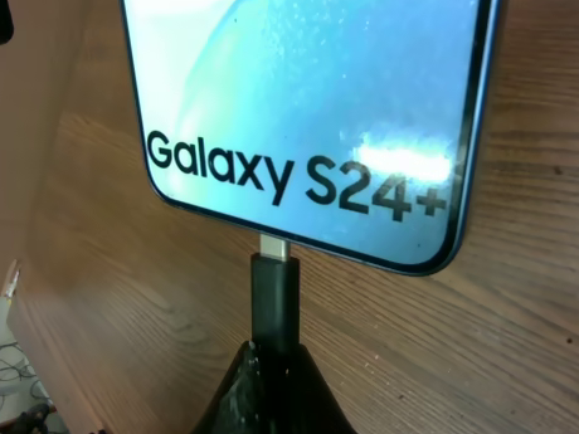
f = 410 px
The charger at (275, 291) is how far from the camera? I need it in inches. Just the number.
Answer: 3.4
How much distance separates the camera from point (429, 54)? I need it in inches. Just the number.
Answer: 2.3
Give the depth of point (11, 291) relative to the camera. I need it in inches. Just the number.
Answer: 30.9
